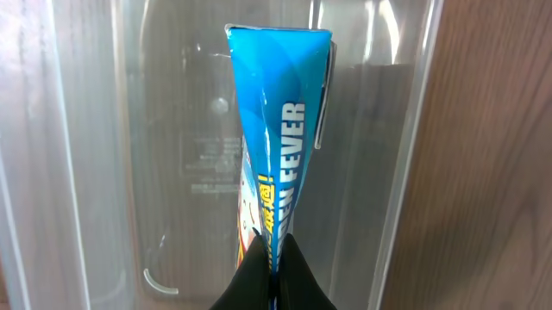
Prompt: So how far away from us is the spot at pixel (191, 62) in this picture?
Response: The spot at pixel (191, 62) sits about 0.170 m away.

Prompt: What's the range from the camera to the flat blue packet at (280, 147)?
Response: 0.068 m.

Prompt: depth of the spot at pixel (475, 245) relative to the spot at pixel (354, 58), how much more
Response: About 0.079 m further away.

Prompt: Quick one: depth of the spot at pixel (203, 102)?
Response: Roughly 0.178 m.

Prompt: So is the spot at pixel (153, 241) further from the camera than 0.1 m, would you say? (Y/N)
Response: Y

